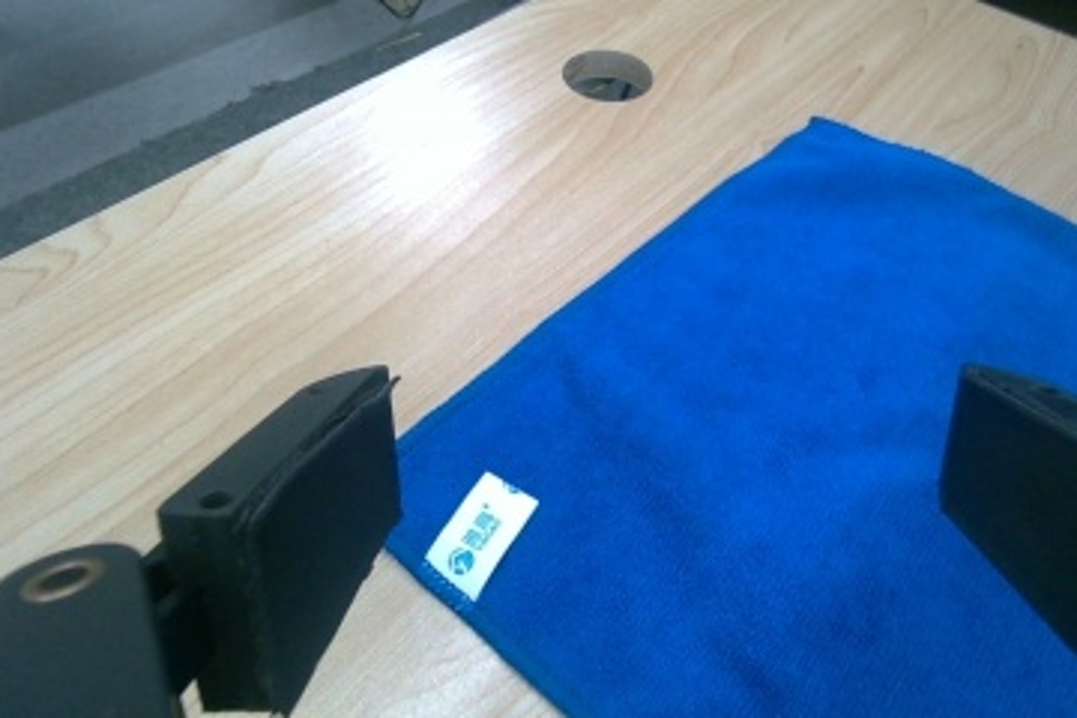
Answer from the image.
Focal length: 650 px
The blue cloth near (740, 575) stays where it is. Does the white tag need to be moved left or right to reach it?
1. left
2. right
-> 2
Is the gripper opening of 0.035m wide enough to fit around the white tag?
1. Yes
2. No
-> 1
